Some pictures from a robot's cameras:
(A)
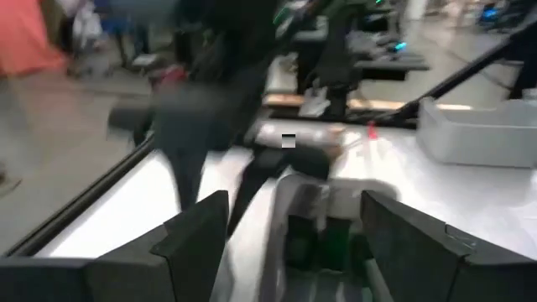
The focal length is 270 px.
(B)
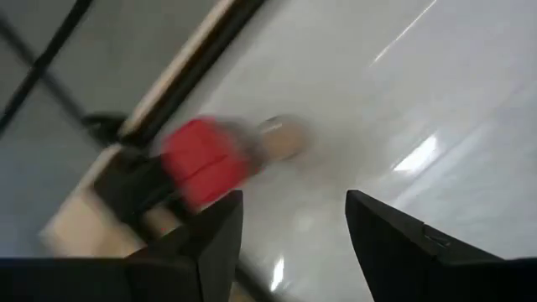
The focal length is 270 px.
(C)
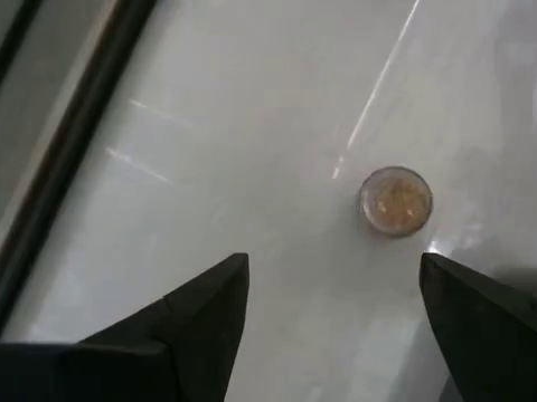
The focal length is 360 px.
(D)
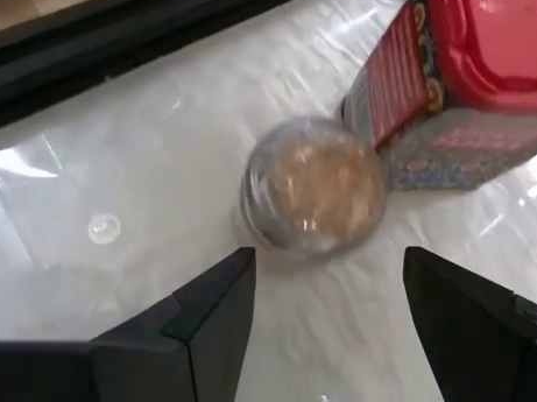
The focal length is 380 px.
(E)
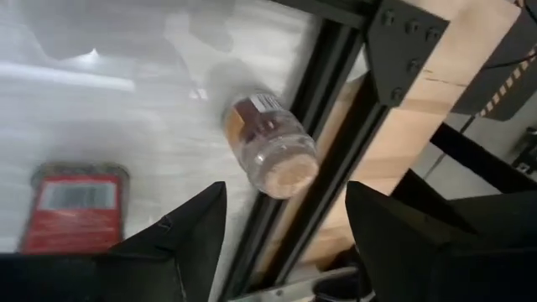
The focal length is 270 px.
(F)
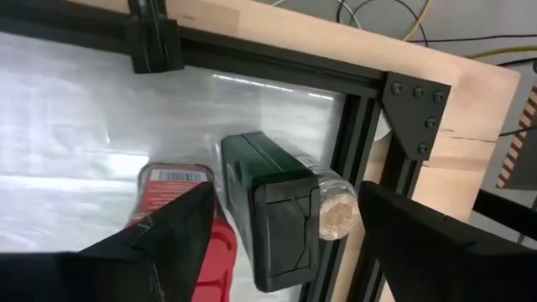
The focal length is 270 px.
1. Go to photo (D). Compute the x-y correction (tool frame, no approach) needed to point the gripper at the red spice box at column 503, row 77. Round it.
0.04 m right / 0.05 m up.
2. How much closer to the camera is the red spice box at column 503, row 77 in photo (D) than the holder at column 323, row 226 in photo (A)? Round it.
0.19 m.
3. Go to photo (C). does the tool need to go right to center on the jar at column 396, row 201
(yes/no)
Yes.
